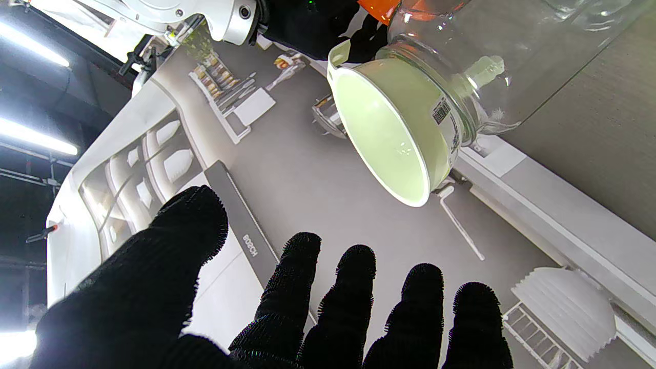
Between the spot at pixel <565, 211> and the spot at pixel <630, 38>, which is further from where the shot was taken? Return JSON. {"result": "spot at pixel <565, 211>"}
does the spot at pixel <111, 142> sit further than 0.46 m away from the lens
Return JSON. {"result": true}
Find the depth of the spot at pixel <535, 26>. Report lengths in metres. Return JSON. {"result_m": 0.150}
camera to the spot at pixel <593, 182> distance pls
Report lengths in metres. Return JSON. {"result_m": 0.364}
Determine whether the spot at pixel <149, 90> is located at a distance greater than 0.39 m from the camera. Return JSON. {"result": true}
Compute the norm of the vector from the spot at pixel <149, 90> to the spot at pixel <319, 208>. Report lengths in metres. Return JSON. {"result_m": 0.788}
